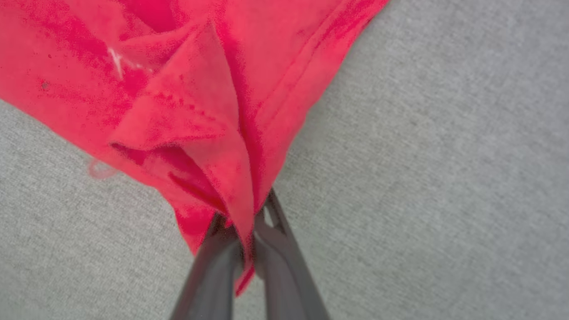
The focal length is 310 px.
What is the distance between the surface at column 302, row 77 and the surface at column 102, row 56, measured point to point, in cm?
9.8 cm
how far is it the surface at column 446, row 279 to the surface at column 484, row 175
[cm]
5.4 cm
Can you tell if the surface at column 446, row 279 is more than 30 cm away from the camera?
no
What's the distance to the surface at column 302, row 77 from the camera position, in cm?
14.8 cm
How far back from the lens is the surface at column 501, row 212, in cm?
16.2 cm
